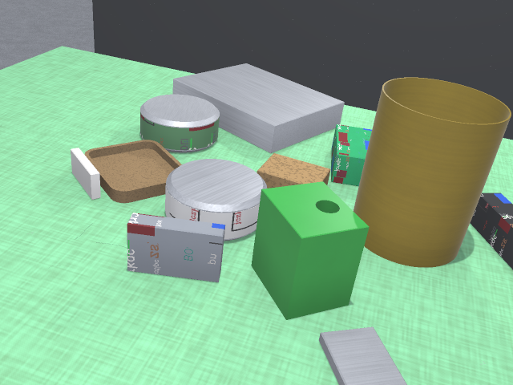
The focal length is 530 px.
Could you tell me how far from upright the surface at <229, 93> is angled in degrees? About 90°
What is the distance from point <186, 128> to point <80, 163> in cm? About 12 centimeters
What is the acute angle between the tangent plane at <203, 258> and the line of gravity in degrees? About 0°
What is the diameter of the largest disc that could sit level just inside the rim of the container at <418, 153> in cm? About 9 centimeters
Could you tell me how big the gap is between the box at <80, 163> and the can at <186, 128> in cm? About 8 centimeters
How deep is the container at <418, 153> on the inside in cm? About 12 centimeters
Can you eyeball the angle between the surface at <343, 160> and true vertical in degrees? About 0°
